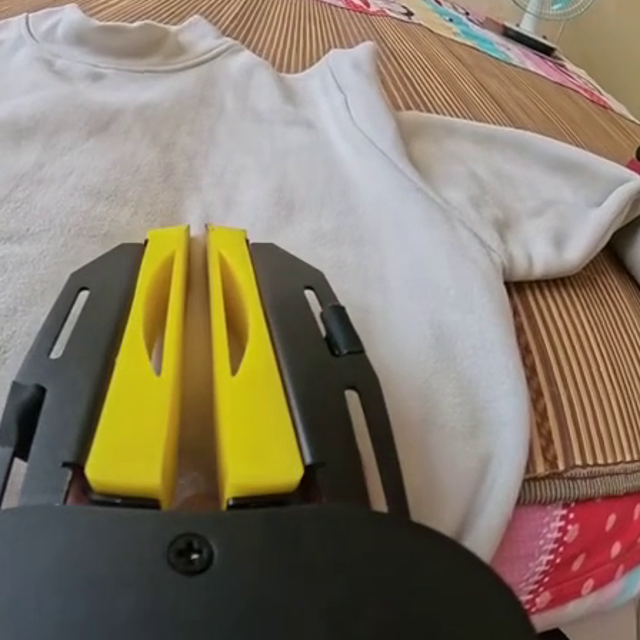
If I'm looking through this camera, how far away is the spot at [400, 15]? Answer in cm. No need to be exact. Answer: 83 centimetres
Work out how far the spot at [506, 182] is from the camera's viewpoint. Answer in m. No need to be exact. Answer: 0.30 metres
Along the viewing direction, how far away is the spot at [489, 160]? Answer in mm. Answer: 316 millimetres
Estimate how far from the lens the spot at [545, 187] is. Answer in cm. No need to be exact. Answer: 32 centimetres
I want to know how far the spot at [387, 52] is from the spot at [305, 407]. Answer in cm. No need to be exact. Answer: 60 centimetres
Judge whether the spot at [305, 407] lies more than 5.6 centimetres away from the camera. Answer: yes
